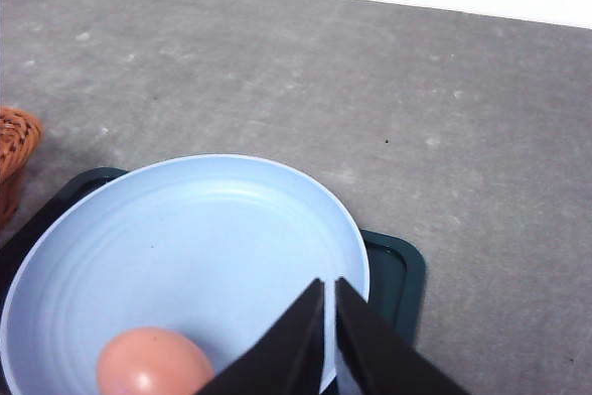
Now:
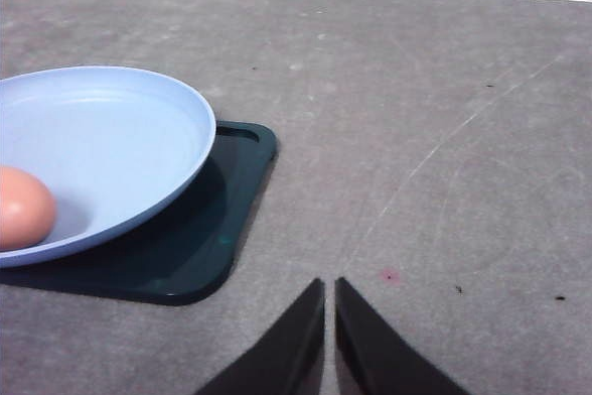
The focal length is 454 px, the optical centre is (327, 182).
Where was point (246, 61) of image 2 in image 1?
[377, 130]
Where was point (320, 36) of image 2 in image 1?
[457, 94]
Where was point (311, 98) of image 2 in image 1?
[455, 194]
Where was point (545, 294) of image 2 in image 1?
out of view
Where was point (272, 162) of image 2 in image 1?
[421, 298]
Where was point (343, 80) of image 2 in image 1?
[490, 167]
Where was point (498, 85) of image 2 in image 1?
out of view
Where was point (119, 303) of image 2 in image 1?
out of view
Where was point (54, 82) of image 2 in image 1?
[190, 170]
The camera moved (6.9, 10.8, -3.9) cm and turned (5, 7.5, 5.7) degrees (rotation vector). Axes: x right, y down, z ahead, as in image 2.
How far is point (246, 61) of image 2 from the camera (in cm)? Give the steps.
Match in image 1: (377, 130)
Lens distortion: small
With the camera's turn undone = (377, 130) rotated by (-5, -7.5, -5.7) degrees = (314, 168)
Disparity in y = 168 − 61 = 107 px
Pixels from centre = 168 − 182 = -14 px
Depth = (focal length × move down − pixels from centre × move ahead) ÷ disparity = (454 × 10.8 − (-14) × (-3.9)) ÷ 107 = (4903.2 − 54.6) ÷ 107 = 4848.6 ÷ 107 = 45.3 cm
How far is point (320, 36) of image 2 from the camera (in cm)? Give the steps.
Match in image 1: (457, 94)
Lens distortion: small
With the camera's turn undone = (457, 94) rotated by (-5, -7.5, -5.7) degrees = (386, 127)
Disparity in y = 127 − 36 = 91 px
Pixels from centre = 127 − 182 = -55 px
Depth = (focal length × move down − pixels from centre × move ahead) ÷ disparity = (454 × 10.8 − (-55) × (-3.9)) ÷ 91 = (4903.2 − 214.5) ÷ 91 = 4688.7 ÷ 91 = 51.5 cm
